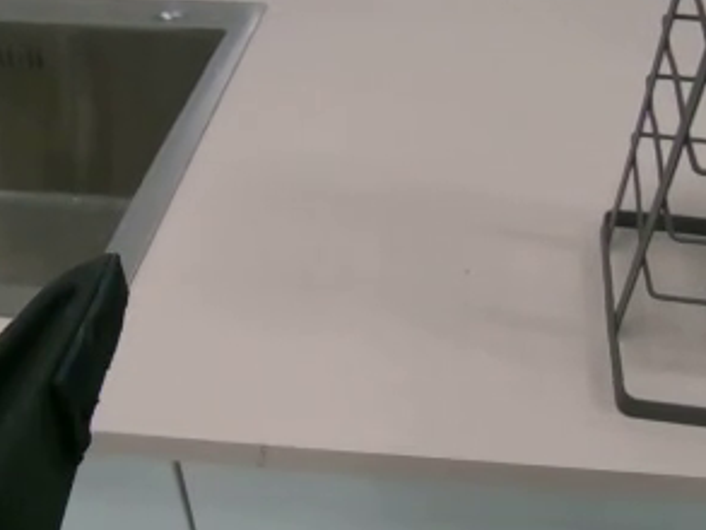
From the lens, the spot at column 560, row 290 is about 39.4 cm away.
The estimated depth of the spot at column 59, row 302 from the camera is 11.1 cm.
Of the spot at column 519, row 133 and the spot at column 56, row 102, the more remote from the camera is the spot at column 56, row 102.
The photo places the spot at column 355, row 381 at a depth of 34.3 cm.
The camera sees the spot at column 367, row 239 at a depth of 42.7 cm.
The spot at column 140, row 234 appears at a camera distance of 42.5 cm.
